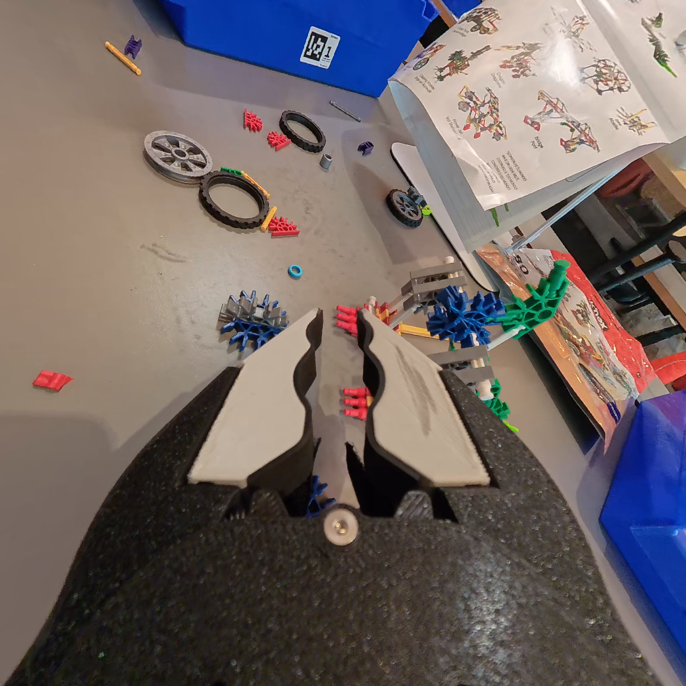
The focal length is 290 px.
Q1. Which one is more in the foreground, the blue bin @ x=297, y=41 or the instruction sheet @ x=538, y=93?
(A) the instruction sheet
(B) the blue bin
A1. A

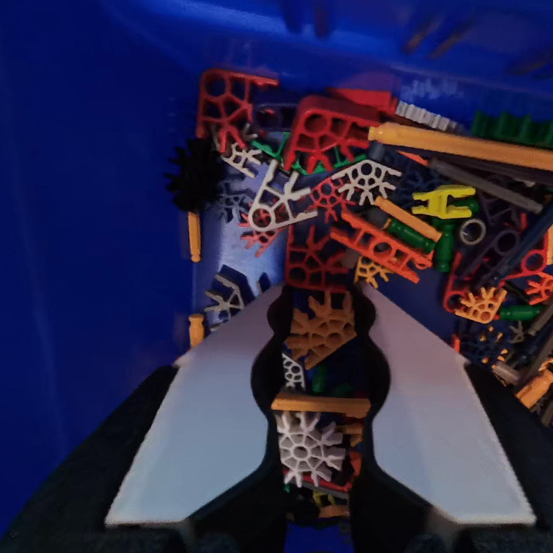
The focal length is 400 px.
Q2. Which one is more in the foreground, the blue bin @ x=58, y=111 or the orange rod @ x=320, y=403?
(A) the blue bin
(B) the orange rod
A2. A

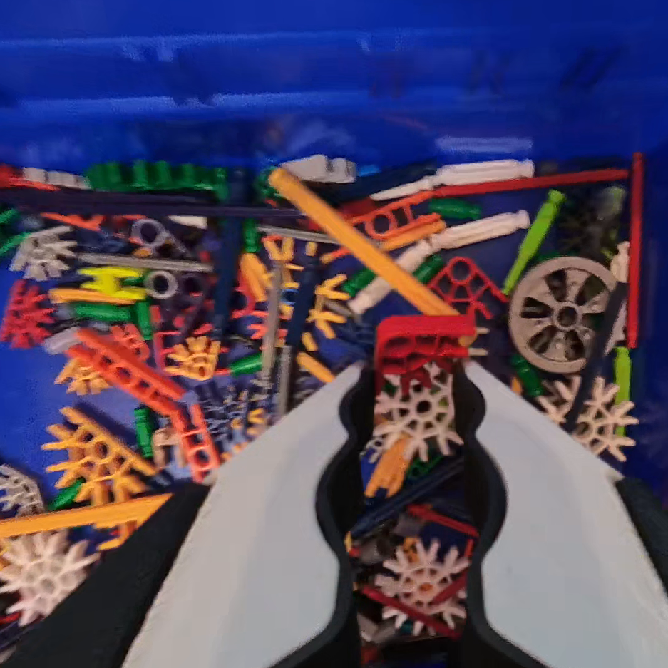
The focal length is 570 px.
Q3. Which one is more in the foreground, the red connector @ x=420, y=338 or pixel x=630, y=489?
(A) pixel x=630, y=489
(B) the red connector @ x=420, y=338
A3. A

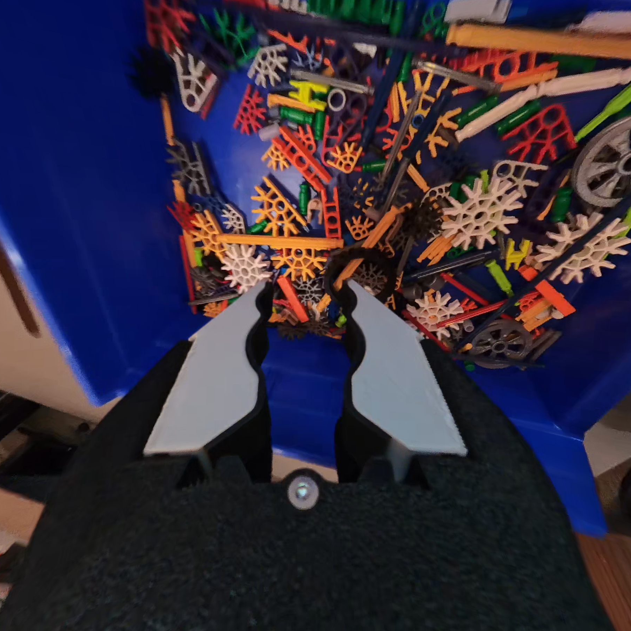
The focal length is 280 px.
Q4. Which one is more in the foreground, the white snowflake connector @ x=246, y=269 or the blue bin @ x=82, y=158?
(A) the blue bin
(B) the white snowflake connector
A4. A

